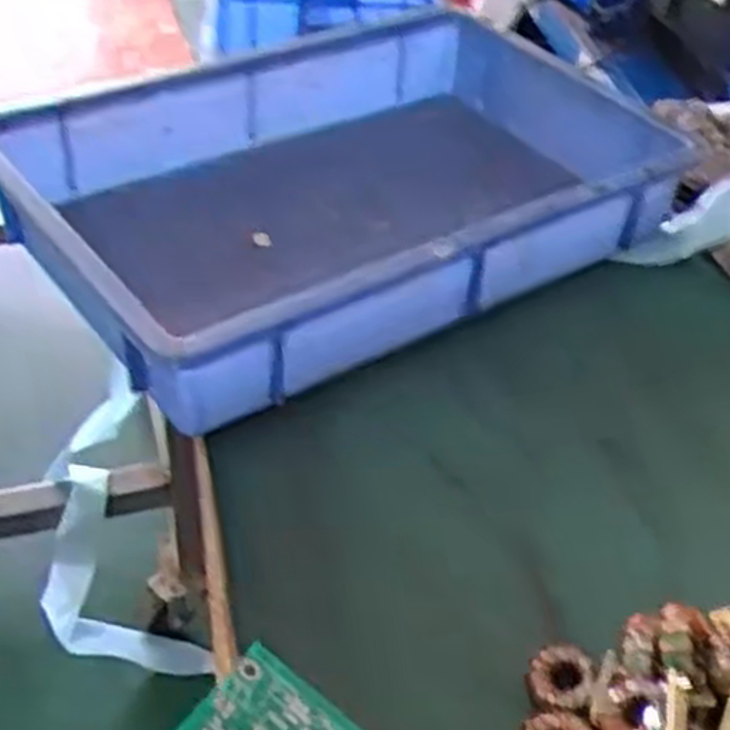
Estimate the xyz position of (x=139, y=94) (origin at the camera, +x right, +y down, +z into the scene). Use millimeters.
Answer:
(-146, -176, 709)

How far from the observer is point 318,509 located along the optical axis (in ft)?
1.875

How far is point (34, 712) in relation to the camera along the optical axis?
125.5 centimetres

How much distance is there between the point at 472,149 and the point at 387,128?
0.225 ft

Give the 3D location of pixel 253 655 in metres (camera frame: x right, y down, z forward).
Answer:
(-0.044, 0.114, 0.435)

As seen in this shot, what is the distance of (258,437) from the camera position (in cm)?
59.8

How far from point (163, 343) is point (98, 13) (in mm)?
475

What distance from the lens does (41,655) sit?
1.231 metres

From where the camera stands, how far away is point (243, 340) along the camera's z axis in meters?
0.548

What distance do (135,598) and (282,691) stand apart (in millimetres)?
951

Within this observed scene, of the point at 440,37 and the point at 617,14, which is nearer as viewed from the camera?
the point at 440,37

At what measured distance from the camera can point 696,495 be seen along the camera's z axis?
2.029ft

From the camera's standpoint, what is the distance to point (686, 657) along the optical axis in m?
0.477

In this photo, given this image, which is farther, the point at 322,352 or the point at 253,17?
the point at 253,17

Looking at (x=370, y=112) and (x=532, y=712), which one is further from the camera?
(x=370, y=112)

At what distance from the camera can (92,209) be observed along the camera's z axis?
0.719m

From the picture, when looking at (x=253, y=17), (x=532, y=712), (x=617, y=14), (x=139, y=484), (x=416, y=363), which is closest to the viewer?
(x=532, y=712)

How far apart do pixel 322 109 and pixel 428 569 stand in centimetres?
39.1

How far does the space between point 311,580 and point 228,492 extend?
0.227 feet

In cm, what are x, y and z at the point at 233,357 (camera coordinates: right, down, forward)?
(-6.6, -0.4, 55.2)

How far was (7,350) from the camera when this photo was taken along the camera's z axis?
137.7cm

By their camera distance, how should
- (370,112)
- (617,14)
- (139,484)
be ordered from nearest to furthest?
(370,112) → (139,484) → (617,14)

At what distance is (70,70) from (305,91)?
26.8 cm
